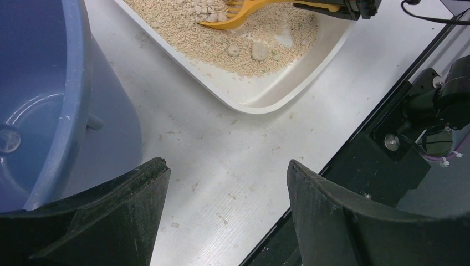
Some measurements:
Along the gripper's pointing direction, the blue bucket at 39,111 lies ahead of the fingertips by 15 cm.
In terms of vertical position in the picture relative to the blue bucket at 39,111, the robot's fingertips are further down.
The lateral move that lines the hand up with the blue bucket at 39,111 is 26 cm to the left.
